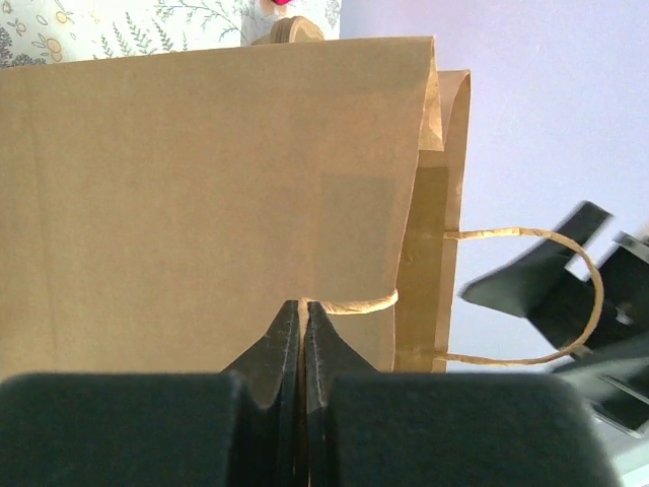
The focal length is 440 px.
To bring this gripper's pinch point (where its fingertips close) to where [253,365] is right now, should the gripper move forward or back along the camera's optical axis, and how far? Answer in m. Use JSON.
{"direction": "back", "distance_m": 0.063}

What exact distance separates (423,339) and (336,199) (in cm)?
12.9

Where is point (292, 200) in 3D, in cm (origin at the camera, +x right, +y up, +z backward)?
(-1.4, 1.8, -18.7)

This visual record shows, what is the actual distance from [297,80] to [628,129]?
736mm

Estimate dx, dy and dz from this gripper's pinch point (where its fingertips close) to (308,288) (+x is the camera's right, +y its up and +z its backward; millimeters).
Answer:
(0, 1, -42)

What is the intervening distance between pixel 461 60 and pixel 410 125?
2.375 feet

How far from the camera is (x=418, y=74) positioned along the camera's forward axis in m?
0.16

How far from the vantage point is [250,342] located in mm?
208

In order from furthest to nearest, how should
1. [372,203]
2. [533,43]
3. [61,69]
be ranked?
[533,43] → [61,69] → [372,203]

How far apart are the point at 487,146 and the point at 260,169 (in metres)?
0.70

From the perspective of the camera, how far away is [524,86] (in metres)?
0.76

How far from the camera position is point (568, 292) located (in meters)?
0.33

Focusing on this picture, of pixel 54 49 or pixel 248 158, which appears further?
pixel 54 49

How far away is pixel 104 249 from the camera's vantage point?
0.24 m

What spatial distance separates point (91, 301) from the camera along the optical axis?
0.832ft

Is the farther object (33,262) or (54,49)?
(54,49)

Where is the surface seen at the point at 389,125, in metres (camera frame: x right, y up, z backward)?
(0.025, 0.045, -0.167)

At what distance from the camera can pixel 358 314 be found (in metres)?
0.18

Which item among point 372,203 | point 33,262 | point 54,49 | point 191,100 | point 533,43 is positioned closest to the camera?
point 372,203

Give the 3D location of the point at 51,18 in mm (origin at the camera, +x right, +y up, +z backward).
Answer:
(-210, 173, -327)

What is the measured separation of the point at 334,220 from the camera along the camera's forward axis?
18.1cm

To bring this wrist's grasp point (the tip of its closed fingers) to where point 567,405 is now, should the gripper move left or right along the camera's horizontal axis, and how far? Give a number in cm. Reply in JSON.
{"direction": "right", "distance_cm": 2.5}

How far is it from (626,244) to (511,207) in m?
0.49

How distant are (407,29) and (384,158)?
0.77 metres

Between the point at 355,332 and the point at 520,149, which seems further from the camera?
the point at 520,149

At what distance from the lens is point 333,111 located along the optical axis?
174mm

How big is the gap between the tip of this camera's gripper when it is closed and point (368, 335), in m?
0.05
